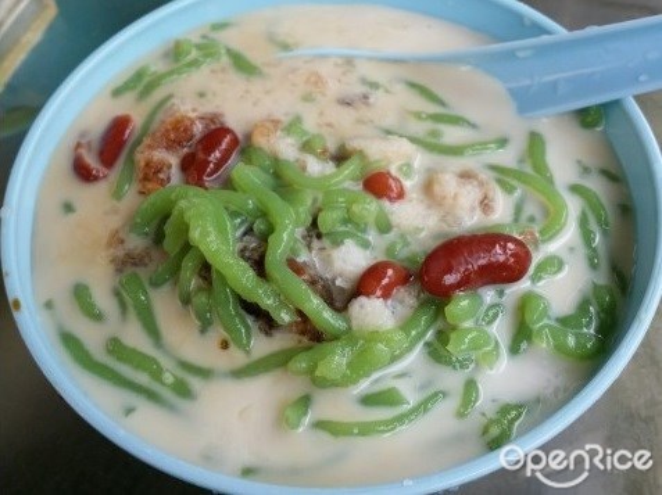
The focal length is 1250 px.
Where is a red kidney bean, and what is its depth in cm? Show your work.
Location: (473, 264)
Opposite edges: (419, 273), (530, 253)
Apparent span = √((530 - 419)² + (273 - 253)²) = 113 px
Physical span ≈ 1.9 cm
Distance from the camera = focal length · physical span / apparent span = 1250 · 1.9 / 113 = 21.0 cm
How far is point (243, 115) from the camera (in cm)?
24.0
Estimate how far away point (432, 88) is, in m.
0.246
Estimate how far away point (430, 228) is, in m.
0.223
